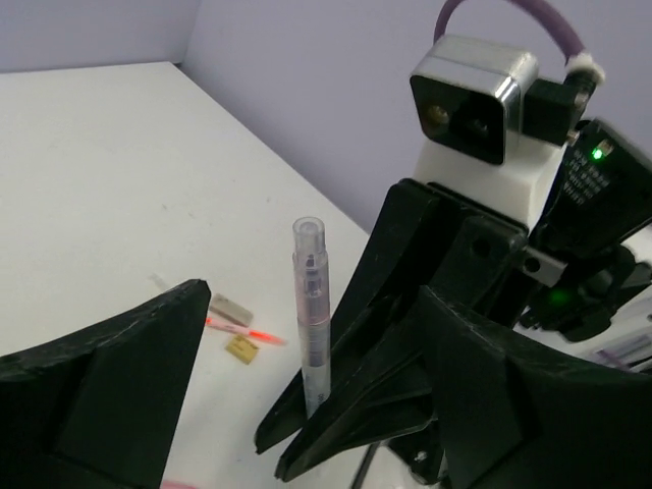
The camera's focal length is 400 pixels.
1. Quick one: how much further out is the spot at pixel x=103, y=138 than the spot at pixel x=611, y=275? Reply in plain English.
Just about 316 mm.
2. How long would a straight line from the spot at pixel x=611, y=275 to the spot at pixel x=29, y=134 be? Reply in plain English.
~641 mm
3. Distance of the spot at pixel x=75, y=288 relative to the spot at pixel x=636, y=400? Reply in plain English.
Estimated: 473 mm.
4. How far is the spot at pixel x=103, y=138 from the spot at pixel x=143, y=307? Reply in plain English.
approx 558 mm
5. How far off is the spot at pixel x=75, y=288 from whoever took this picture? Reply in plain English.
The depth is 414 mm.
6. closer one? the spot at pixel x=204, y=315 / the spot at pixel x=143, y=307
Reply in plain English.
Pretty sure it's the spot at pixel x=143, y=307.
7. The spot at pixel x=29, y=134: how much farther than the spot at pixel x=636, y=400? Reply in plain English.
by 463 mm
